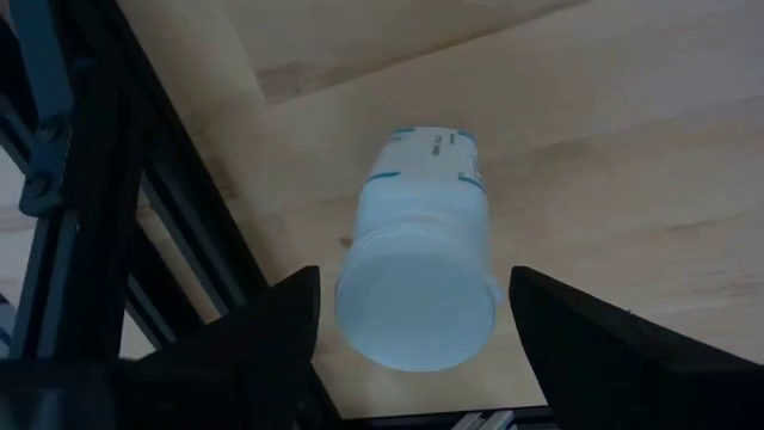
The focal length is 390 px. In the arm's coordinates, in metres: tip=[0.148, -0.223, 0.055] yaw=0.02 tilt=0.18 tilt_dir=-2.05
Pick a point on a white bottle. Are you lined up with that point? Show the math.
White bottle: pixel (418, 263)
Spot straight below the gripper: (420, 285)
Offset right in the image: about -0.001 m
Offset up in the image: about 0.018 m
Image right, in the arm's axes = (cos(yaw), sin(yaw)) = (cos(0.02), sin(0.02)) = (1.000, 0.020)
Image up, in the arm's axes = (-sin(yaw), cos(yaw)) = (-0.020, 1.000)
Move = offset right * image right + offset up * image up = -0.001 * (1.000, 0.020) + 0.018 * (-0.020, 1.000) = (-0.001, 0.018) m
Goal = tip + move = (0.148, -0.223) + (-0.001, 0.018) = (0.147, -0.205) m
Distance to move = sqrt((-0.001)^2 + 0.018^2) = 0.018 m
Lined up (within 0.02 m)? 0.018 < 0.02, so yes
